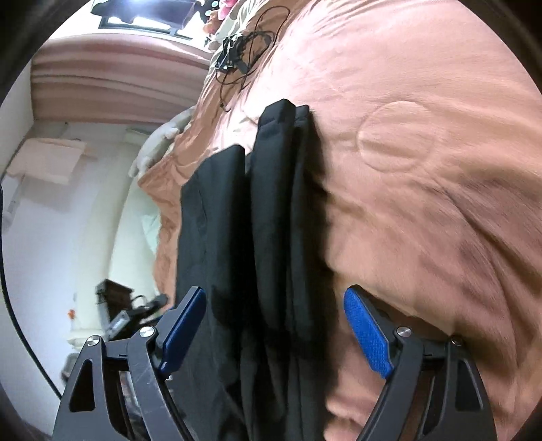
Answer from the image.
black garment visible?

Yes.

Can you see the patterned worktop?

No.

